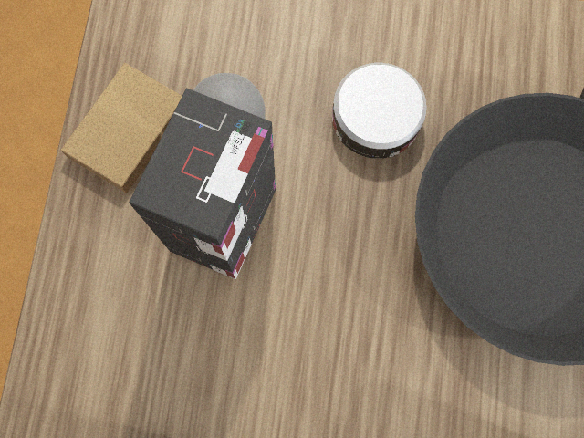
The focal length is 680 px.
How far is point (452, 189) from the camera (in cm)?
63.5
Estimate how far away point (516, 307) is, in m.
0.608
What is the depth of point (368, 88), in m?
0.625
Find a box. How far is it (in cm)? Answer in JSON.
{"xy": [122, 128], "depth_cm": 62.9}
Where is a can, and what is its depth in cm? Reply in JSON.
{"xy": [378, 110], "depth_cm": 62.0}
